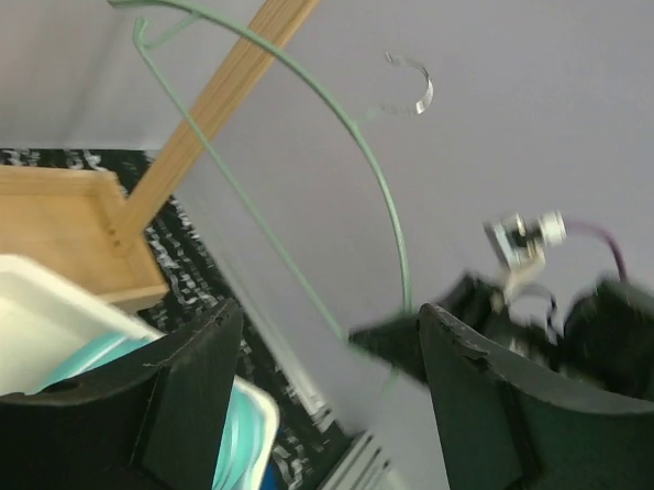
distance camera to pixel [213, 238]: 908mm
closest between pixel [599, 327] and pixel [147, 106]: Pixel [599, 327]
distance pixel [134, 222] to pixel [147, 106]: 264mm
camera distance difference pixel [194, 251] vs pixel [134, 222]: 164mm
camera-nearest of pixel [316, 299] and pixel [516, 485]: Pixel [516, 485]
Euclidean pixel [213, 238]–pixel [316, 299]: 253mm
